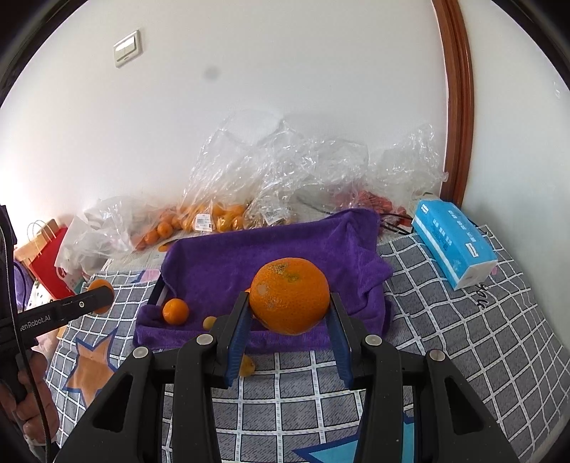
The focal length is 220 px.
width of the bigger orange: 4.0cm
measured depth of the bigger orange: 9.9cm
lens-to-blue tissue pack distance: 24.5cm
